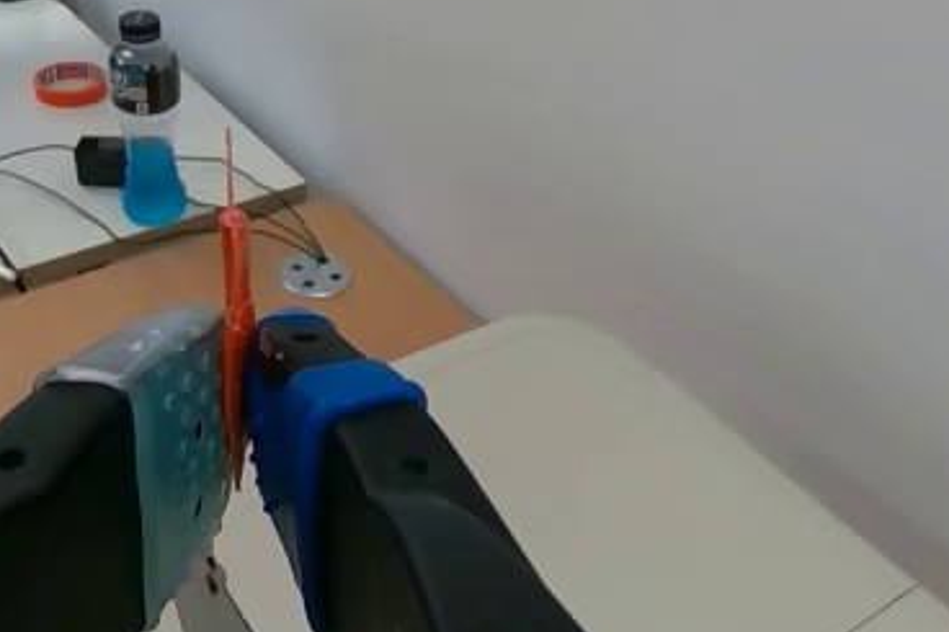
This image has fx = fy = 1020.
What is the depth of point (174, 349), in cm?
11.3
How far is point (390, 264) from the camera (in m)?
1.053
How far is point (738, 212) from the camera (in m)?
0.693
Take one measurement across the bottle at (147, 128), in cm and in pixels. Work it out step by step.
True size: about 22.8 cm
Edges: (141, 11), (153, 224)
Apparent size = sqrt((153 - 141)^2 + (224 - 11)^2) = 213 px
